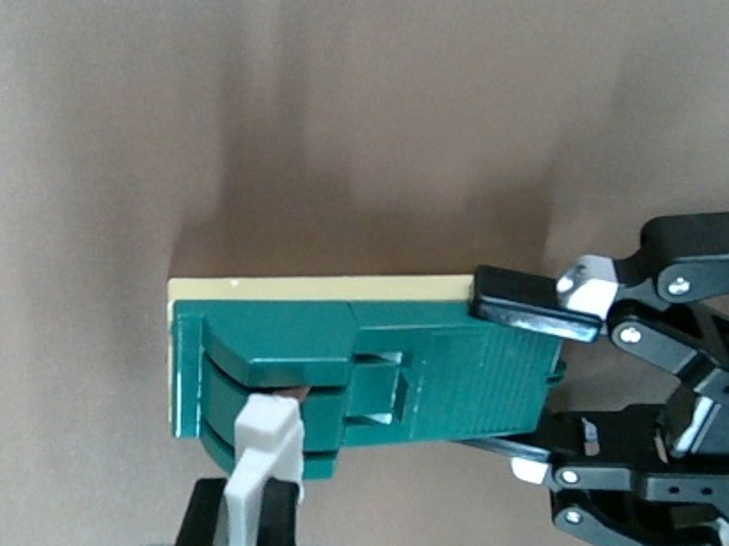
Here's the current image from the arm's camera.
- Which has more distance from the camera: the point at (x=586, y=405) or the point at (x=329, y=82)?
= point at (x=586, y=405)
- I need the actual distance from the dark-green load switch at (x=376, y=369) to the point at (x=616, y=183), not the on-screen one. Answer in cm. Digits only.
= 10.4
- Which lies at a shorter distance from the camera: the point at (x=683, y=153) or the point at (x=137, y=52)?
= point at (x=137, y=52)
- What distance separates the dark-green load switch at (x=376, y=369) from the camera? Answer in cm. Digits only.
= 20.3
